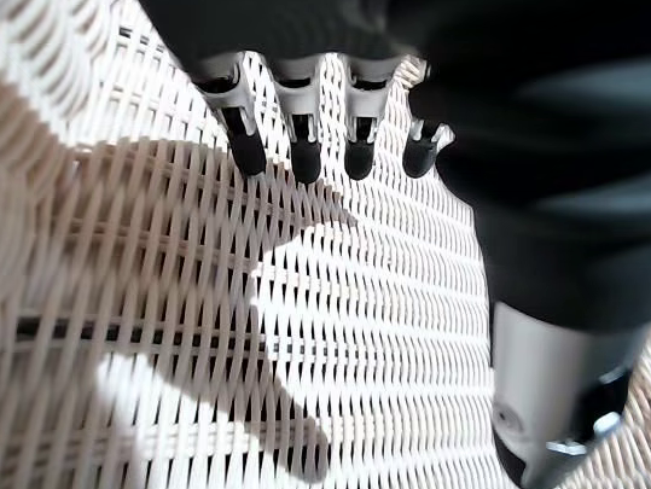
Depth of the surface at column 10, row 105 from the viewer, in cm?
8 cm

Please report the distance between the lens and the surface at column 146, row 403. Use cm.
10 cm

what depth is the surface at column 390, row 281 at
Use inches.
8 in

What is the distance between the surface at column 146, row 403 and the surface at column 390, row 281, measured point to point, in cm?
13 cm

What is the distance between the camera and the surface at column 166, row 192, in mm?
134 mm

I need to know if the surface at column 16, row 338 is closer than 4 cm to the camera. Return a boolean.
false

